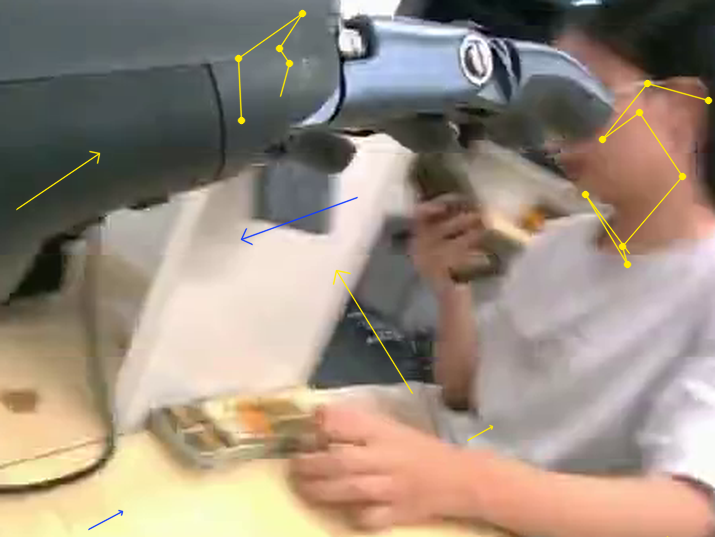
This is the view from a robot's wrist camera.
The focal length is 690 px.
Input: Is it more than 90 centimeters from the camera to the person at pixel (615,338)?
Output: No.
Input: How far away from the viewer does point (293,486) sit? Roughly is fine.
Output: 48 centimeters.
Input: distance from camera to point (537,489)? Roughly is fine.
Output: 49 centimeters.
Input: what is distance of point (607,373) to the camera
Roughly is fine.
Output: 63 centimeters.
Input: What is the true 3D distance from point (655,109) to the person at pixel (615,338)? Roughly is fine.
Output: 22 centimeters.
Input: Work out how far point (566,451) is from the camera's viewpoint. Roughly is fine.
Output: 64 centimeters.
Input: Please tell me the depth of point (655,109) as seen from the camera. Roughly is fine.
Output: 61 centimeters.
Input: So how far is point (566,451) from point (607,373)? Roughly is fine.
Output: 9 centimeters.
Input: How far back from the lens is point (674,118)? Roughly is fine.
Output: 62 centimeters.
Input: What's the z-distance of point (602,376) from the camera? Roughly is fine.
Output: 64 centimeters.
